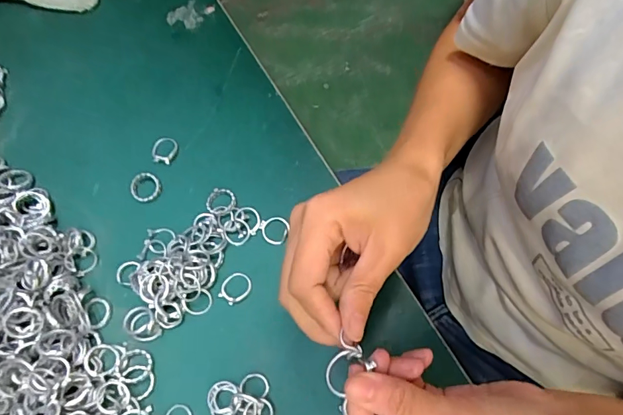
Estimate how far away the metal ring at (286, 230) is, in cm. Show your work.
Endpoints: (259, 228), (289, 228)
Real size ≈ 2.4 cm
Size in pixels = 289 − 259 = 30 px
Focal length ≈ 440 px
Distance = focal length × real size / size in pixels = 440 × 2.4 / 30 = 35.2 cm
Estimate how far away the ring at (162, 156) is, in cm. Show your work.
Endpoints: (165, 137), (165, 164)
Real size ≈ 2.4 cm
Size in pixels = 164 − 137 = 27 px
Distance = focal length × real size / size in pixels = 440 × 2.4 / 27 = 39.1 cm
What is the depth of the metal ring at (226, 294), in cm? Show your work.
Endpoints: (248, 276), (228, 303)
Real size ≈ 2.6 cm
Size in pixels = √((248 − 228)² + (303 − 276)²) = 34 px
Distance = focal length × real size / size in pixels = 440 × 2.6 / 34 = 33.6 cm
